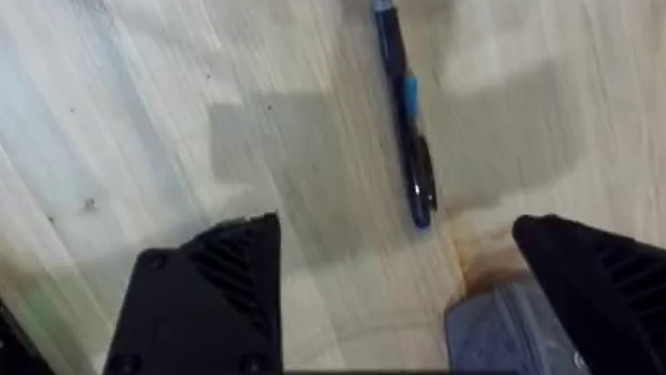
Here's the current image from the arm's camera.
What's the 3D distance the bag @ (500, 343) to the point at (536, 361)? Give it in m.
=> 0.022 metres
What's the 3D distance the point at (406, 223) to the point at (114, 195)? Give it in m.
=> 0.177 metres
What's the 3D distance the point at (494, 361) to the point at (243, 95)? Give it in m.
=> 0.211 metres
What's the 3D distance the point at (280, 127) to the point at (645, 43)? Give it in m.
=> 0.198 metres
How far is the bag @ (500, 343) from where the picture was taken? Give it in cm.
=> 30.8 centimetres
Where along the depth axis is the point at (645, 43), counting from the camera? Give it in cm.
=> 29.1 centimetres
